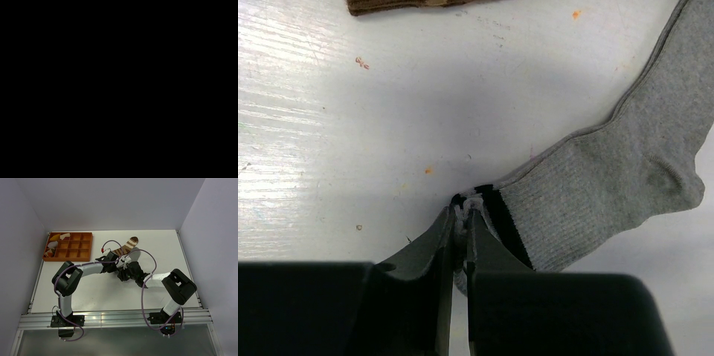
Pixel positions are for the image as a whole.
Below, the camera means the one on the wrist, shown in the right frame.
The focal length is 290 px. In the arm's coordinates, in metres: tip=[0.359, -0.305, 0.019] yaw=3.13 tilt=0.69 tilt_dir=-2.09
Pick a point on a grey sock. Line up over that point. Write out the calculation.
Grey sock: at (610, 178)
Where the gripper would land: (457, 208)
Error right in the picture ~ 0.095 m
Error up in the picture ~ 0.010 m
Picture right, in the arm's axes = (cos(yaw), sin(yaw)) = (cos(3.13), sin(3.13)) = (-1.000, 0.012)
Picture up, in the arm's axes = (-sin(yaw), cos(yaw)) = (-0.012, -1.000)
Move = error right * picture right + error up * picture up = 0.095 * (-1.000, 0.012) + 0.010 * (-0.012, -1.000) = (-0.095, -0.009) m
Goal = tip + move = (0.359, -0.305) + (-0.095, -0.009) = (0.264, -0.314) m
Length of the move = sqrt((-0.095)**2 + (-0.009)**2) = 0.095 m
Lined up already (within 0.02 m)? 0.095 >= 0.02, so no
